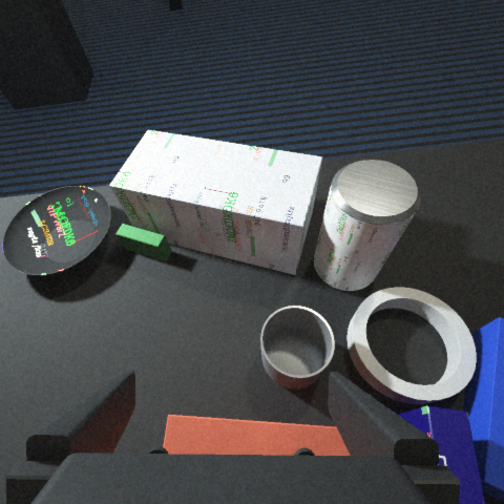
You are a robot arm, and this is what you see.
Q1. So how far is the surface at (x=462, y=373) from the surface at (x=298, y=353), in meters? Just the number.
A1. 0.131

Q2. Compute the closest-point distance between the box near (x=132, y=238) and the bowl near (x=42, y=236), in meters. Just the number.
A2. 0.011

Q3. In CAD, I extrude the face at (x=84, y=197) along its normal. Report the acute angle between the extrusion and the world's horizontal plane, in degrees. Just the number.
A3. 45

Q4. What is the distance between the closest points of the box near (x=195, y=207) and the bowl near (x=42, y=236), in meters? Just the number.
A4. 0.023

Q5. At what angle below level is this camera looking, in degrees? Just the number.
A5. 58

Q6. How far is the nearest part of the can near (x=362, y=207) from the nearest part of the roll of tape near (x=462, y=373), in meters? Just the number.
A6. 0.014

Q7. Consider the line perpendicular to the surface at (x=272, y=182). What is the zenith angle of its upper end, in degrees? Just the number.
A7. 0

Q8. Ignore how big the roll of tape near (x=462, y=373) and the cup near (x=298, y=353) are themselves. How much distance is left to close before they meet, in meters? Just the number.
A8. 0.024

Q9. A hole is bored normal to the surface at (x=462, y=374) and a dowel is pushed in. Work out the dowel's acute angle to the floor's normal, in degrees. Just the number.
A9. 1

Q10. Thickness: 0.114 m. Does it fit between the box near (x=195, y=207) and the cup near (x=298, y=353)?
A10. No.

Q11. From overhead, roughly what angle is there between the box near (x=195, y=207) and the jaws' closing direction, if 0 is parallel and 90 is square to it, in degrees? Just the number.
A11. 19

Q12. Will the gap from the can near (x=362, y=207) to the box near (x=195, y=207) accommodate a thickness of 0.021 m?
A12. No.

